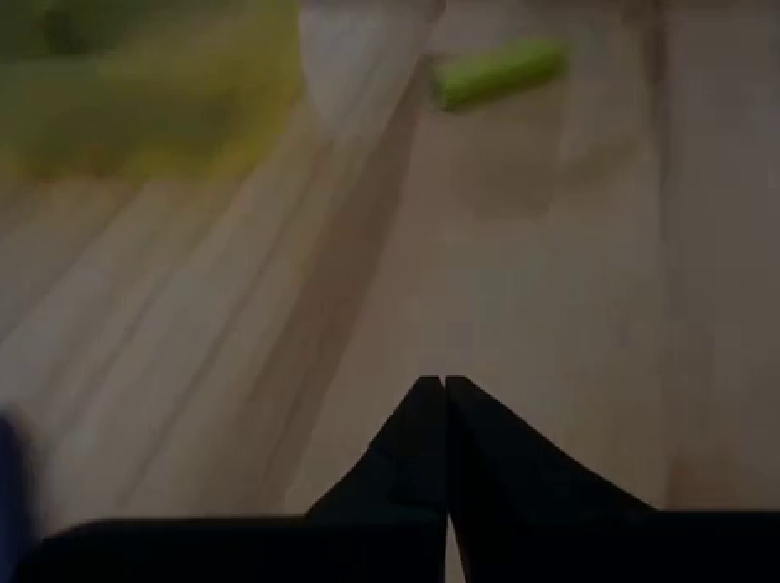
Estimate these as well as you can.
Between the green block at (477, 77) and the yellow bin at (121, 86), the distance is 0.177 m.
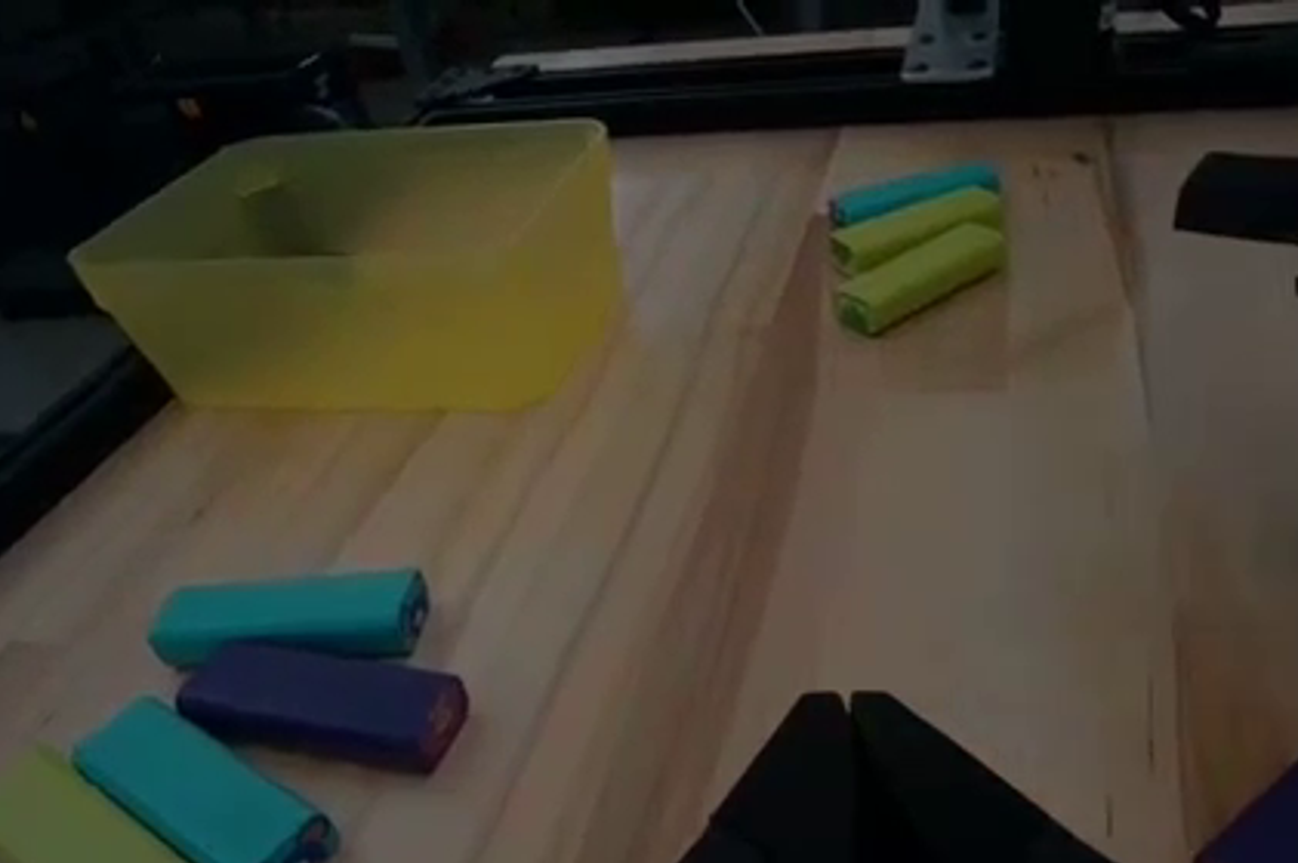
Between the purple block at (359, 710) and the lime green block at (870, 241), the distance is 0.278 m.
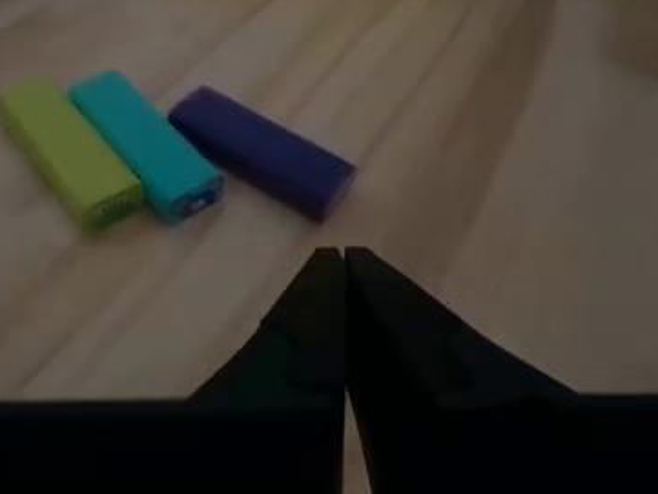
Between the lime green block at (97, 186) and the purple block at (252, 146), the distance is 0.059 m.
